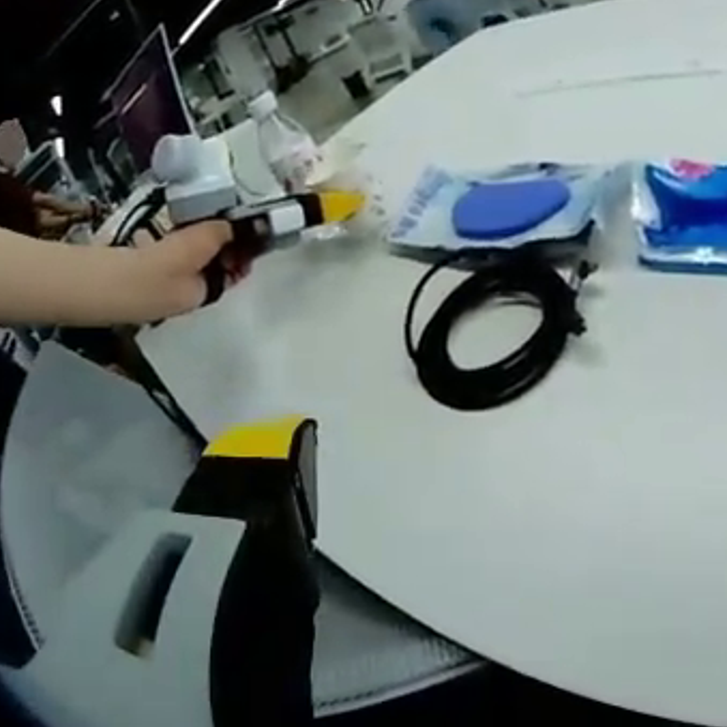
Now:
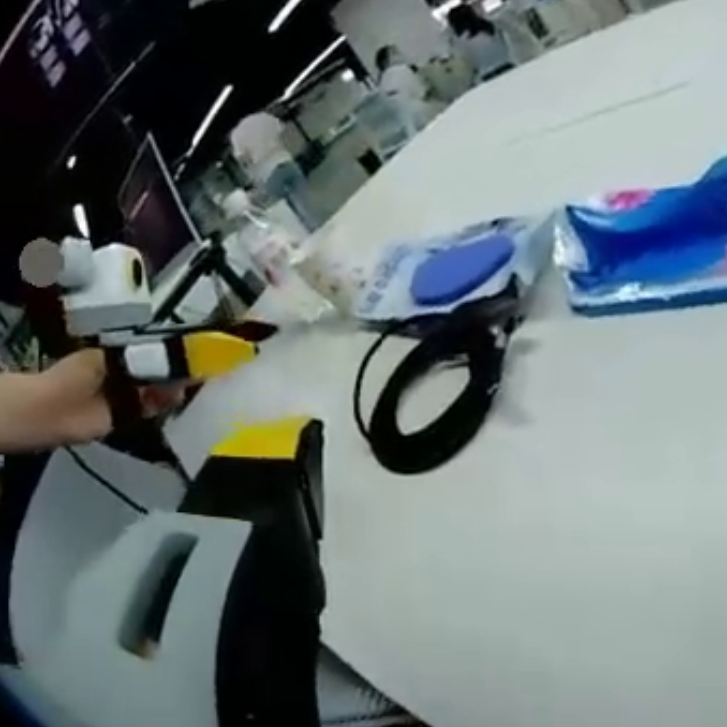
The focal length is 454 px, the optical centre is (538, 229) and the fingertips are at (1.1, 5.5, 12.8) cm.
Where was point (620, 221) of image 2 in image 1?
[694, 189]
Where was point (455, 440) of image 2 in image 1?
[525, 379]
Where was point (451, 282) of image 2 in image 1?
[503, 218]
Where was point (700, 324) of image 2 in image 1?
out of view
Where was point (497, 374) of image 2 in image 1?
[571, 316]
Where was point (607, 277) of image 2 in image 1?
[677, 238]
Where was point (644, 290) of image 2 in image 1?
[716, 255]
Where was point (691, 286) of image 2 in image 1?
out of view
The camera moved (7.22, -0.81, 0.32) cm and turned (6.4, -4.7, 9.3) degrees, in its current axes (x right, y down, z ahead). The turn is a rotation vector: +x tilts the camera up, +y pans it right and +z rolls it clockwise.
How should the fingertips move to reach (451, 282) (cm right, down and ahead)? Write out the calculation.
In image 1: (503, 218)
Lens distortion: small
With the camera's turn undone = (503, 218) rotated by (-6.4, 4.7, -9.3) degrees = (543, 271)
Disparity in x = 543 - 451 = 92 px
Pixels from centre = 543 - 538 = 5 px
Depth = (focal length * move right - pixels from centre * move ahead) / disparity = (454 * 7.22 - 5 * 0.32) / 92 = (3277.88 - 1.6) / 92 = 3276.28 / 92 = 35.6 cm
Right of the camera: about -7.0 cm
Down from the camera: about 4.2 cm
From the fingertips = (right, down, depth) - fingertips = (-7.0, 4.2, 35.6) - (1.1, 5.5, 12.8) = (-8.1, -1.3, 22.8) cm
Between the fingers? no
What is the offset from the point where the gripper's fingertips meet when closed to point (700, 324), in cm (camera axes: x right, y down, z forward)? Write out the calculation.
In image 1: out of view, so can't triangulate
Depth: about 21.3 cm
Right of the camera: about 8.1 cm
Down from the camera: about 4.8 cm
From the fingertips = (right, down, depth) - fingertips = (8.1, 4.8, 21.3) - (1.1, 5.5, 12.8) = (7.0, -0.7, 8.5) cm
Between the fingers? no
